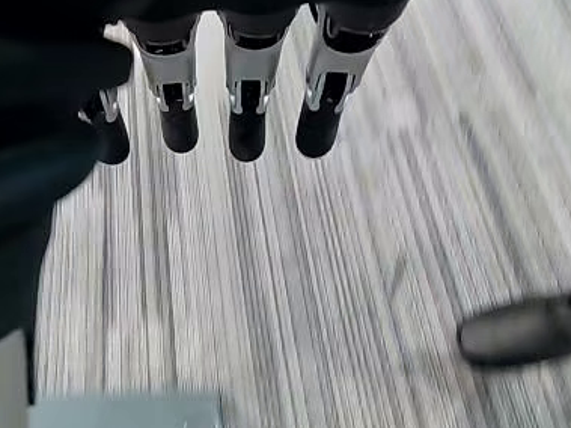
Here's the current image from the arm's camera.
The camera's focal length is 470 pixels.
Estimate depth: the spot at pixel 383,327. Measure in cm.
54 cm
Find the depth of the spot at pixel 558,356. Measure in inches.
20 in
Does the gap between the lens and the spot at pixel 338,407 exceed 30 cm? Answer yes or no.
yes
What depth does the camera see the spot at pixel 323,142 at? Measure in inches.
7 in
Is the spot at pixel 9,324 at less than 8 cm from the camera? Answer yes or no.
yes
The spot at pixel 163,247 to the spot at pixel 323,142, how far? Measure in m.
0.46 m
